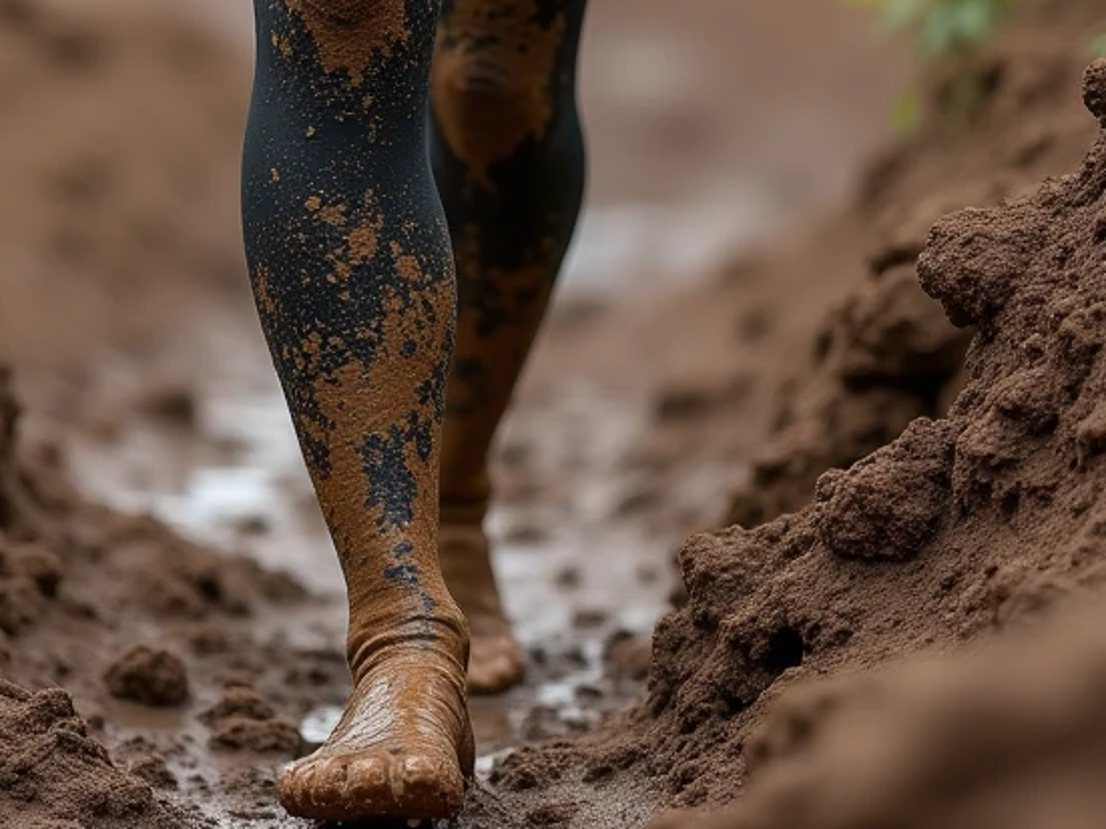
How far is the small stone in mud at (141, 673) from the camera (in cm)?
529.3
